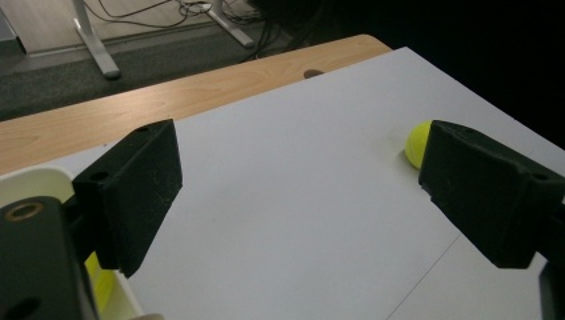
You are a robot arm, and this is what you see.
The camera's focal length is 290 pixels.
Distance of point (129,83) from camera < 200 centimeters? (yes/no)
Yes
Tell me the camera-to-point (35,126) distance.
Approx. 33.4 centimeters
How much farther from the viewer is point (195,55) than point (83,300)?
Approx. 159.7 centimeters
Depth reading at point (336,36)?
Approx. 161.0 centimeters
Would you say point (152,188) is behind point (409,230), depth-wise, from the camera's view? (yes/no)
No
